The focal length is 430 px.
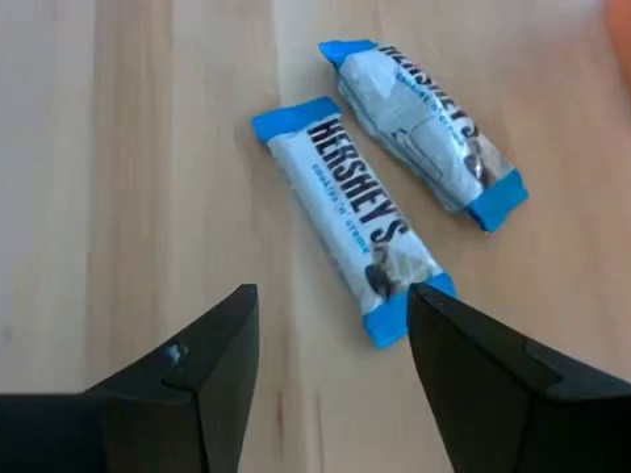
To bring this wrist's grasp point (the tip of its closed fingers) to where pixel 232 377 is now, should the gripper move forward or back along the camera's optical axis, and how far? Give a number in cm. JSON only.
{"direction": "back", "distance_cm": 3.6}

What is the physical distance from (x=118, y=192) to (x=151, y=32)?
0.244 feet

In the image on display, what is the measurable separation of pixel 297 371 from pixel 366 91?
4.07 inches

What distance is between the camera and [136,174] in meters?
0.160

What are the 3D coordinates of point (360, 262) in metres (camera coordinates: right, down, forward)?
(0.015, 0.008, 0.144)

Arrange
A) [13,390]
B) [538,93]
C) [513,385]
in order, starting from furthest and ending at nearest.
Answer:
1. [538,93]
2. [13,390]
3. [513,385]

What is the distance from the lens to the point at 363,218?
14.8cm

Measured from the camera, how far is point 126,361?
14.0 cm

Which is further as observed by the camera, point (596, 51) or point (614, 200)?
point (596, 51)

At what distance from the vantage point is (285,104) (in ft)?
0.562

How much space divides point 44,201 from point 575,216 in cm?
19.8

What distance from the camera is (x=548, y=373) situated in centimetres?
6.4

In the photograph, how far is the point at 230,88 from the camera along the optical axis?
0.566 ft

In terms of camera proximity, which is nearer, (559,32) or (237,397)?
(237,397)

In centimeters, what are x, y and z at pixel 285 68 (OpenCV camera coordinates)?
(-1.2, -6.9, 17.6)

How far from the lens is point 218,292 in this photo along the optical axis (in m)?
0.148

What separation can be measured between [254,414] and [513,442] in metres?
0.091

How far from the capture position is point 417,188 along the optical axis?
0.163 m

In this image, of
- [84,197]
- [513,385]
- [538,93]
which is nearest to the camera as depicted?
[513,385]

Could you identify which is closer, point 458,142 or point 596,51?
point 458,142

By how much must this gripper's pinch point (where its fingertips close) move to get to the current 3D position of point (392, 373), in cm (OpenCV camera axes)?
(1.7, 2.7, 3.3)

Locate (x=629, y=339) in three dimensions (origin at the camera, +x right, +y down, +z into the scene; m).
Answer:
(0.107, 0.035, 0.148)

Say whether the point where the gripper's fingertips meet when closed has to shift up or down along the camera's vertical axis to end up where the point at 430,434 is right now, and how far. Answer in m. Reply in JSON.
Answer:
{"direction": "down", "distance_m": 0.045}

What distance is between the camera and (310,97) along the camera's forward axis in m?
0.173

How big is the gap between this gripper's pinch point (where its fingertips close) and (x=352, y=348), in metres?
0.040

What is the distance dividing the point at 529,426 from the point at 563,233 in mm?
118

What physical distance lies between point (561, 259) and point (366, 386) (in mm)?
85
